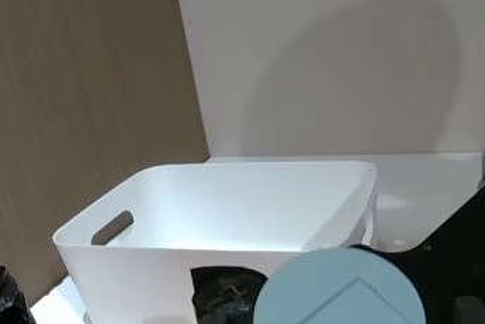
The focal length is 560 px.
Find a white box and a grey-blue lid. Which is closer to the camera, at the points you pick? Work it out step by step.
White box: at (173, 220), depth ~ 69.3 cm
Grey-blue lid: at (339, 317), depth ~ 16.1 cm
Compare the depths: 16.1 < 69.3
Closer to the camera: grey-blue lid
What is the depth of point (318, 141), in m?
0.980
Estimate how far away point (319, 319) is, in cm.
16.1
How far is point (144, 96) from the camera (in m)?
0.849
